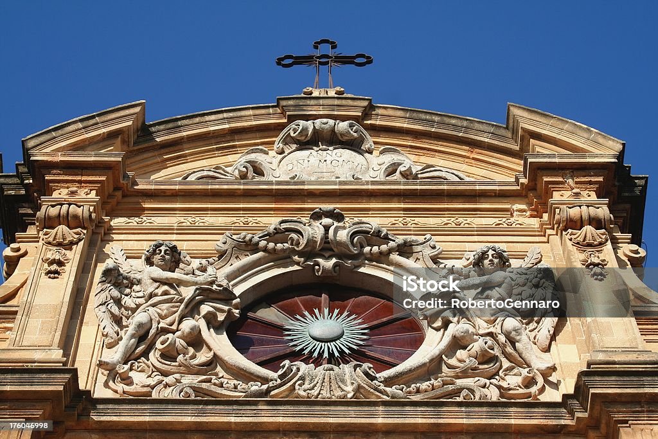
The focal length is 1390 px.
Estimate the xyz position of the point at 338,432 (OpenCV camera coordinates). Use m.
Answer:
(0.09, 1.97, 12.83)

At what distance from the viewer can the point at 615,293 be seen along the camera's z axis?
47.8ft

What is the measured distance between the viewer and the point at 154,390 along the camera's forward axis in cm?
1345

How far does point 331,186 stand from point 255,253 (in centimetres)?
160

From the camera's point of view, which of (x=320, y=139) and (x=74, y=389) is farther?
(x=320, y=139)

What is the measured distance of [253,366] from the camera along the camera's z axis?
45.2 ft

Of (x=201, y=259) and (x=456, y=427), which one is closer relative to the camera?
(x=456, y=427)

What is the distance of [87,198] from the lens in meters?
15.9

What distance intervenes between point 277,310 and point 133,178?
2777 millimetres

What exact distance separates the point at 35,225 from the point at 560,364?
6.40 meters

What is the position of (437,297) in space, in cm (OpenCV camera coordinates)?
(115, 83, 1475)

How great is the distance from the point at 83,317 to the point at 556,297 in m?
4.97

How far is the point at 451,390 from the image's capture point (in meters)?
13.5

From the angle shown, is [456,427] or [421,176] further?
[421,176]

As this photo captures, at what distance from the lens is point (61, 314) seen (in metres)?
14.1

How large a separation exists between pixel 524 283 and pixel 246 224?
11.2ft

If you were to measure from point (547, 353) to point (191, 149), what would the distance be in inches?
231

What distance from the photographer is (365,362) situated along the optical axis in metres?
14.5

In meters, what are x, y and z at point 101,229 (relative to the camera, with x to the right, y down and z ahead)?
(-2.59, 0.12, 15.80)

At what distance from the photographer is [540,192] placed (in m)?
16.4

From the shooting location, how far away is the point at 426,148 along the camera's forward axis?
17.8 m
